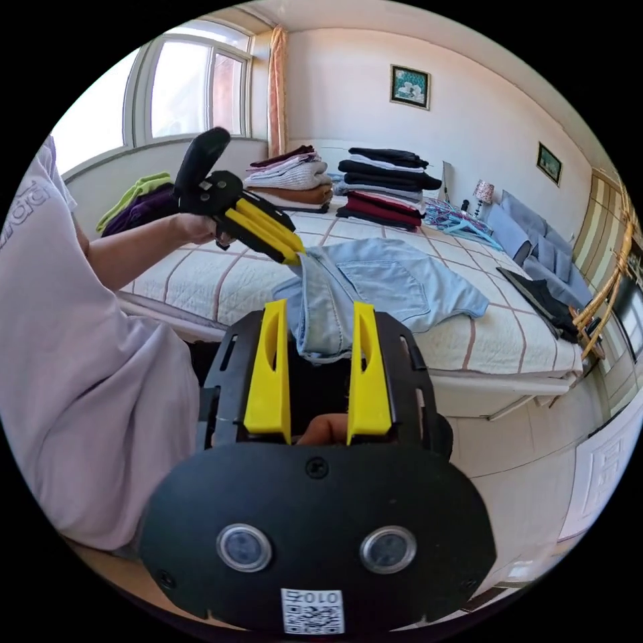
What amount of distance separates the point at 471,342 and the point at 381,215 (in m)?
0.626

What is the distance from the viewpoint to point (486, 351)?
0.339 m

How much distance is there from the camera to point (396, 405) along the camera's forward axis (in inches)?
2.59

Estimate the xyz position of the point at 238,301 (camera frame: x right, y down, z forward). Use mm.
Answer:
(-193, -62, 404)

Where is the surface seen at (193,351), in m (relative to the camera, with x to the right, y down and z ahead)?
(-0.242, 0.045, 0.305)

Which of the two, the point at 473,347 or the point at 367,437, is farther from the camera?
the point at 473,347

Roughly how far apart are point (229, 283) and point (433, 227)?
101.9cm

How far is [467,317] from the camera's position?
0.355 m

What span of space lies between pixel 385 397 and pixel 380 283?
33.4 centimetres

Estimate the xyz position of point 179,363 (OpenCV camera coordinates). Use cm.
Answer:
(-23.1, 5.7, 25.1)

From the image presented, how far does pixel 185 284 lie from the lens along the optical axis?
420 mm

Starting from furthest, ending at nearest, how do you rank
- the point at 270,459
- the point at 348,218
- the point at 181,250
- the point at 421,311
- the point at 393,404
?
the point at 348,218 > the point at 181,250 > the point at 421,311 > the point at 393,404 > the point at 270,459

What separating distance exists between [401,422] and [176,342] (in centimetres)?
35.0

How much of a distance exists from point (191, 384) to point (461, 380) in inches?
22.24

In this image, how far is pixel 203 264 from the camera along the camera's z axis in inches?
17.49

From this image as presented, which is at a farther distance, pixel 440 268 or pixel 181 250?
pixel 181 250

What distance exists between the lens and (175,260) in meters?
0.463

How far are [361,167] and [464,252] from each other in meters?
0.549

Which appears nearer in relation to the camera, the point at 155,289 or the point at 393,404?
the point at 393,404

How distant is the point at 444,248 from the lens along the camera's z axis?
0.612m

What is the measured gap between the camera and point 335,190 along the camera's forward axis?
0.685m

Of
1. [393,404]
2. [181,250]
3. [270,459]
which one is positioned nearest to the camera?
[270,459]

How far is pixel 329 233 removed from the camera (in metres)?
0.593
